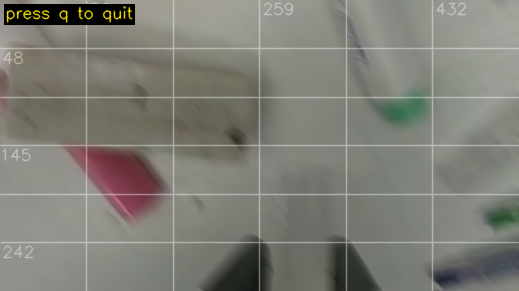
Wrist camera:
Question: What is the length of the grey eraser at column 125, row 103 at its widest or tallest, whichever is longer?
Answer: roughly 5.3 centimetres

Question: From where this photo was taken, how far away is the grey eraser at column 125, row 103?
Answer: roughly 14.8 centimetres

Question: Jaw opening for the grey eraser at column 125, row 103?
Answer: roughly 2.0 centimetres

